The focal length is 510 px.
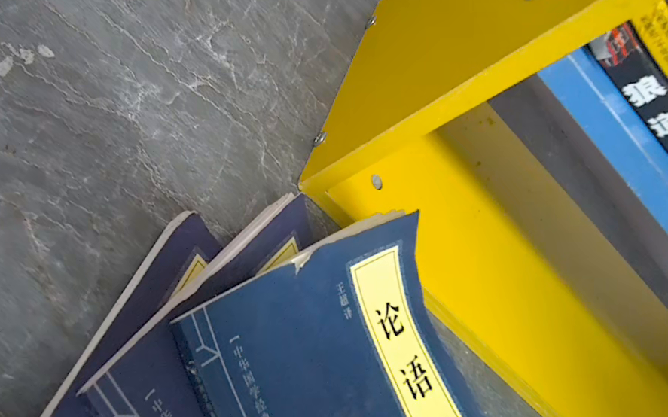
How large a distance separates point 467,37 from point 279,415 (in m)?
0.180

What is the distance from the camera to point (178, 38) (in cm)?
27.2

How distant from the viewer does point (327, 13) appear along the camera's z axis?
1.236ft

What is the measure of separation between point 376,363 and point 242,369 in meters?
0.072

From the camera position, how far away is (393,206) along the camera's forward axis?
1.108ft

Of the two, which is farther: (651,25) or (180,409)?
(651,25)

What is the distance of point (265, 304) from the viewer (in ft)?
0.669

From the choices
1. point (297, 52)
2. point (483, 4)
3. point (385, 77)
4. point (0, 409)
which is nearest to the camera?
point (0, 409)

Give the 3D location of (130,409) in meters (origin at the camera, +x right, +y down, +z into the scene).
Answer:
(-0.071, 0.066, 0.165)

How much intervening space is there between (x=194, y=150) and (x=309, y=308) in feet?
0.325

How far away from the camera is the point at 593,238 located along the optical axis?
0.526 meters

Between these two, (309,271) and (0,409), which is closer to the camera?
(0,409)

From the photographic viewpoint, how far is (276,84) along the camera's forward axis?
12.40 inches

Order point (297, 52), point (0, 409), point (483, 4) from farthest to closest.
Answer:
point (297, 52) > point (483, 4) > point (0, 409)

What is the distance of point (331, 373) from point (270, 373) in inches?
1.25

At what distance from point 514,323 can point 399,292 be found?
16.3 cm

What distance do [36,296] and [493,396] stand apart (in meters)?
0.298

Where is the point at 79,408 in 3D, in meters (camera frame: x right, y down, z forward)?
(-0.087, 0.064, 0.157)

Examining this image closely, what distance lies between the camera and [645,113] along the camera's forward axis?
0.780ft

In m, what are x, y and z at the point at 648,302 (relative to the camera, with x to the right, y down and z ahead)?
(0.287, 0.085, 0.565)

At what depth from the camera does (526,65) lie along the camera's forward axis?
215 millimetres

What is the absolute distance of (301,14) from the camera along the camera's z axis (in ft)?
1.165
